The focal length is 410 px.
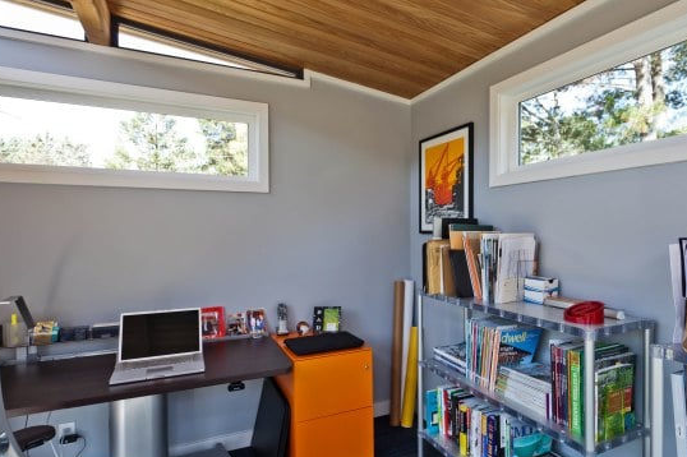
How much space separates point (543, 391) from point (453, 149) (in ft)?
5.33

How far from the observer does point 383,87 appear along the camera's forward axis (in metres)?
3.06

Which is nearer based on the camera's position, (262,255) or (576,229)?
(576,229)

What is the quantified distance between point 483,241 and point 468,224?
357mm

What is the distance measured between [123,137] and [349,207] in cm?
151

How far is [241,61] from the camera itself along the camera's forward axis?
2.82m

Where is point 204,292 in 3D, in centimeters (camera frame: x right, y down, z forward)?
(-88, 42, 265)

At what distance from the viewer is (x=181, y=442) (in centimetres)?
258

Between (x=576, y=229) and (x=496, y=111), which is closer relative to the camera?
(x=576, y=229)

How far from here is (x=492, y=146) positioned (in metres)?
2.39

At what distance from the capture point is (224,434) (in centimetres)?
268

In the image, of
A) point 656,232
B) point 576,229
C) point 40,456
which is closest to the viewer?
point 656,232

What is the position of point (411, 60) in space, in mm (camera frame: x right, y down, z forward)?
(444, -1074, 2599)

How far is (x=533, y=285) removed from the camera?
76.8 inches

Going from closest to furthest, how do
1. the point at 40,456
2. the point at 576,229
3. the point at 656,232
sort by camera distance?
the point at 656,232 < the point at 576,229 < the point at 40,456

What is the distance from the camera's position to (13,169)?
2.29m

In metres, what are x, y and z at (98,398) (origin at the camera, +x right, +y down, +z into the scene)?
(-1.00, 0.71, 1.72)

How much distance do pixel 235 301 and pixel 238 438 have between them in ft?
2.98

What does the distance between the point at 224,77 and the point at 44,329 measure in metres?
1.80

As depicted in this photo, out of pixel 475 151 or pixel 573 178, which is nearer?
pixel 573 178

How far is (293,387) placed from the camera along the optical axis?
7.38ft

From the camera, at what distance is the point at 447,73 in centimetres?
270

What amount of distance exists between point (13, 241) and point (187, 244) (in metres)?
0.86
